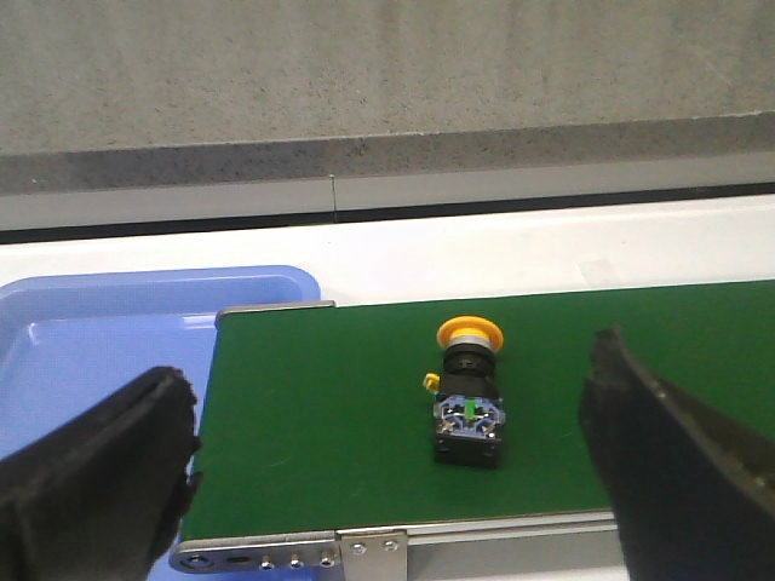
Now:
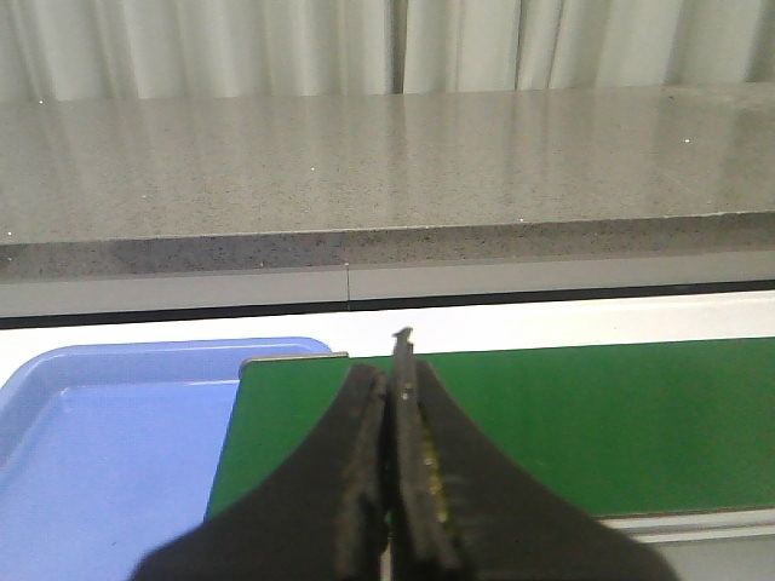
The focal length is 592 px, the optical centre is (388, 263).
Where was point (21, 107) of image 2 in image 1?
out of view
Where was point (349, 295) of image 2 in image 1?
[335, 206]
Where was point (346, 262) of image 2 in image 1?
[331, 173]
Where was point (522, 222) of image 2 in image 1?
[531, 124]
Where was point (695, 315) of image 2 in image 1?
[712, 225]
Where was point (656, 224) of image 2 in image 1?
[683, 125]
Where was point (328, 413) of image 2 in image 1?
on the gripper
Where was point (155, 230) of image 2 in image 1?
[108, 139]
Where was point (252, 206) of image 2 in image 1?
[219, 102]
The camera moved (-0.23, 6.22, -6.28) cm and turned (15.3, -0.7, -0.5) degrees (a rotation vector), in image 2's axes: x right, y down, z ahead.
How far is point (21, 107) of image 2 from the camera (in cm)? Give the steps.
Same point in image 1: out of view, so can't triangulate
Depth ≈ 108.4 cm
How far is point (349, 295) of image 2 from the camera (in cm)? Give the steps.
Same point in image 1: (335, 206)
Lens distortion: small
Corrected for the turn = (335, 206) rotated by (-15.3, 0.7, 0.5) degrees = (342, 365)
Shift in y = 365 - 295 = 70 px
Pixels from centre = 365 - 263 = 102 px
Depth = (focal length · move down - pixels from centre · move ahead) / shift = (592 · 6.22 - 102 · (-6.28)) / 70 = (3682.24 - (-640.56)) / 70 = 4322.8 / 70 = 61.8 cm
